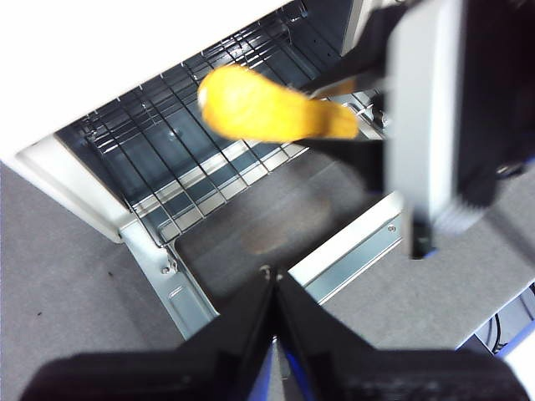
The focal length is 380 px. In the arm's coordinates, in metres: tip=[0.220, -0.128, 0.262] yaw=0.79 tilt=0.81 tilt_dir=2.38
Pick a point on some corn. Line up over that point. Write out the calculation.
Corn: at (244, 106)
Spot straight below the gripper: (282, 353)
Error right in the image ≈ -0.014 m
Error up in the image ≈ 0.096 m
Image right, in the arm's axes = (cos(yaw), sin(yaw)) = (cos(0.79), sin(0.79)) = (0.704, 0.710)
Image up, in the arm's axes = (-sin(yaw), cos(yaw)) = (-0.710, 0.704)
Move = error right × image right + error up × image up = -0.014 × (0.704, 0.710) + 0.096 × (-0.710, 0.704) = (-0.078, 0.058) m
Target = tip + move = (0.220, -0.128) + (-0.078, 0.058) = (0.142, -0.070) m
Length of the move = √((-0.078)² + 0.058²) = 0.097 m
Lined up before moving (within 0.02 m)? 0.097 ≥ 0.02, so no
